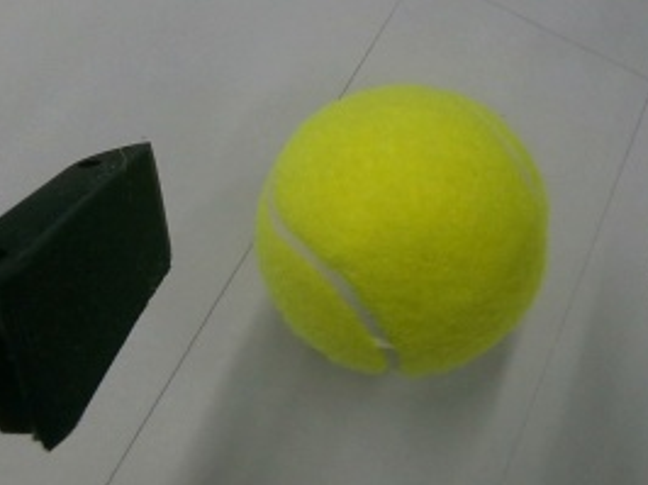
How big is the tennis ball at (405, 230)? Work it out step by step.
Physical size ~ 5.9 cm
Edges: (257, 230), (544, 230)
Size in the image = 544 - 257 = 287 px
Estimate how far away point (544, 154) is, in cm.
17.3
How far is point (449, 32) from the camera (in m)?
0.183
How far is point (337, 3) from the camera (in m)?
0.182
